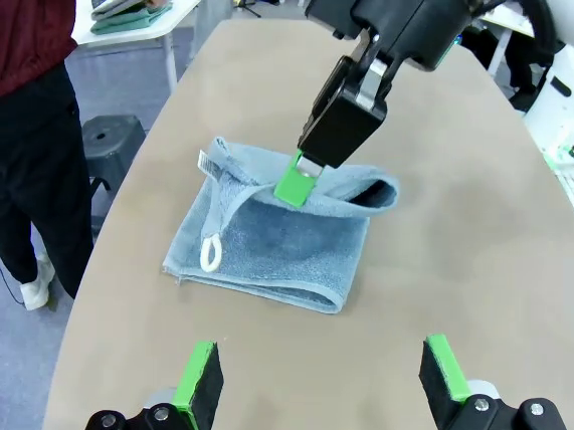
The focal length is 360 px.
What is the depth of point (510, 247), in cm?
37.8
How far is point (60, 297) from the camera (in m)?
1.18
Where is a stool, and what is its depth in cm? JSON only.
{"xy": [113, 141], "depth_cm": 111.4}
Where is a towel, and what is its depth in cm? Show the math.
Pixel: (271, 242)
Edge pixels: (193, 204), (363, 243)
Size in pixels = sqrt((363 - 193)**2 + (243 - 204)**2) = 174 px
Actual size ~ 18.1 cm
Distance = focal length * actual size / size in pixels = 360 * 18.1 / 174 = 37.4 cm
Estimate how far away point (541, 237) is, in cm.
39.5
